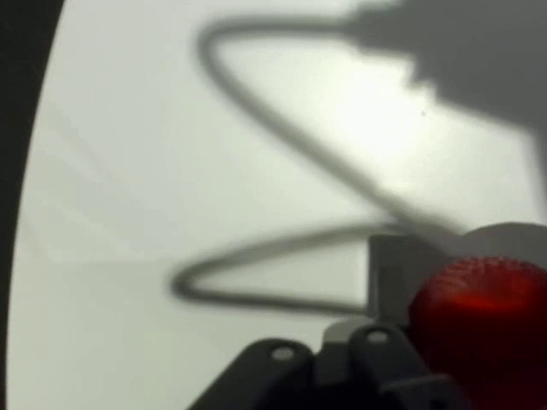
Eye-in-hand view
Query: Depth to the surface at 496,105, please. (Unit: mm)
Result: About 178 mm.
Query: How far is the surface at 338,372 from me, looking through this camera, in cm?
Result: About 12.0 cm.
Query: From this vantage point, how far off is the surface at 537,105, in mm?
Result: About 174 mm.
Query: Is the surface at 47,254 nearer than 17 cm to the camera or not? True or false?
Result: False.
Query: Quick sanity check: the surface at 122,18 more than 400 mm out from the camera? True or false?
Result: False.
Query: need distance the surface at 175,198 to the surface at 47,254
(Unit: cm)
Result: About 5.4 cm.
